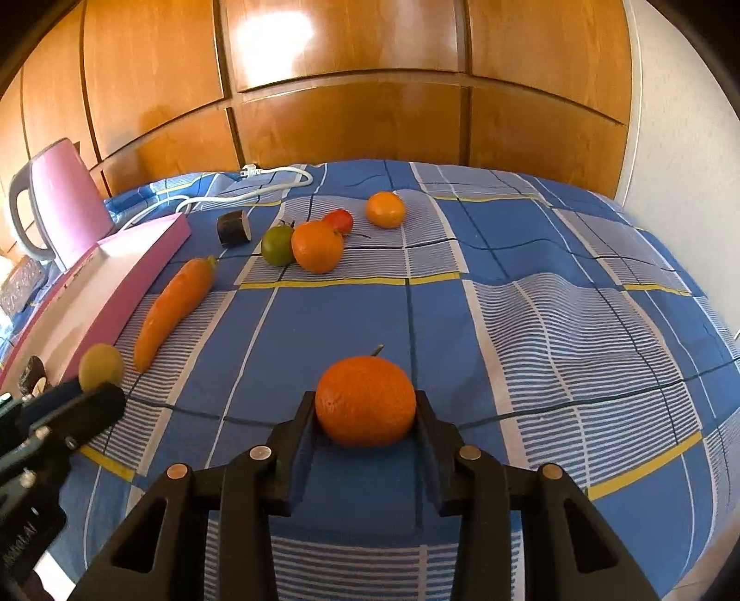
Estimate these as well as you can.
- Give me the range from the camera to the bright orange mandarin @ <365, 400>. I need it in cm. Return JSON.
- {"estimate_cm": 9.4}
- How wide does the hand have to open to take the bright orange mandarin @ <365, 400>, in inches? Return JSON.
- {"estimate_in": 1.4}
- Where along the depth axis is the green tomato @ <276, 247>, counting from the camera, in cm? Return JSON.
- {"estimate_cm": 20.6}
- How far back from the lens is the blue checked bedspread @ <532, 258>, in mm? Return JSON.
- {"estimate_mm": 197}
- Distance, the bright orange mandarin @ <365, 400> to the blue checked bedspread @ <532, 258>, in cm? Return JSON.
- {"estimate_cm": 18.8}
